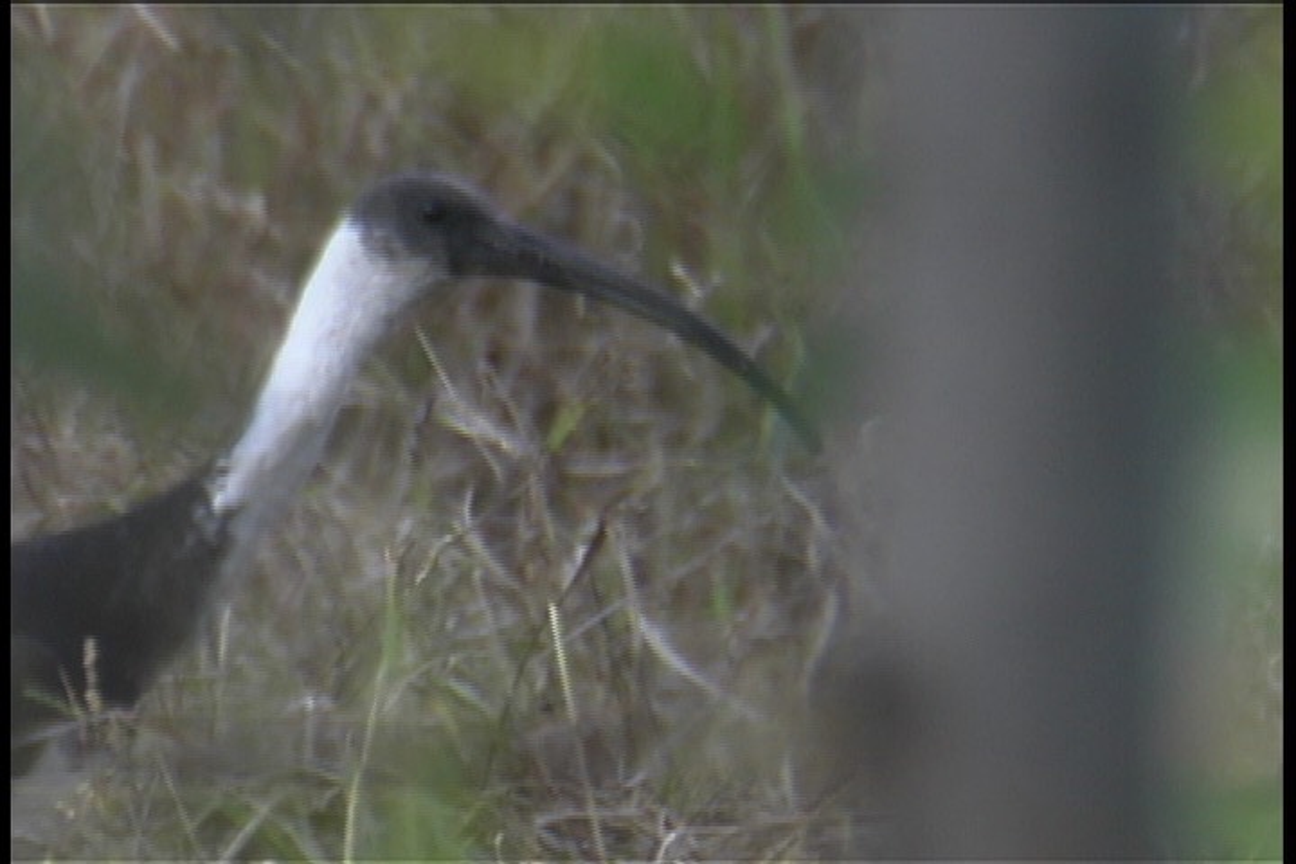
depth of the vertical grey post near <1023, 425>
Use millimeters. No need to be exact.
The camera is 1161 mm from the vertical grey post near <1023, 425>.

The spot at <1053, 20> closer than 2000 mm to the lens? Reply YES or NO.
YES

If you stretched a string from the spot at <1053, 20> straight to the vertical grey post near <1023, 425>, how long would it be, in millimeters? No need to be exact.
My estimate is 134 mm.

